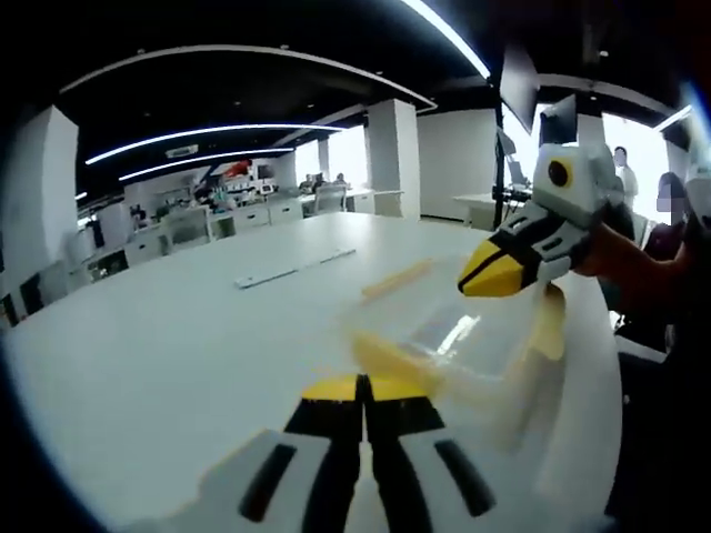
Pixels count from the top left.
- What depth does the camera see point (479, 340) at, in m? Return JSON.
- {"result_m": 0.239}
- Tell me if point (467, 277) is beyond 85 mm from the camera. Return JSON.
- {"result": true}
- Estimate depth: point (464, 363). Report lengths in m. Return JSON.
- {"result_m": 0.209}
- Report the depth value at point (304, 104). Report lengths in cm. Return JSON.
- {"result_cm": 419.4}
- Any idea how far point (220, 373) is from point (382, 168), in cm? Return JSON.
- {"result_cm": 507.7}
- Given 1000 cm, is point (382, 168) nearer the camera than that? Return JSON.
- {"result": true}
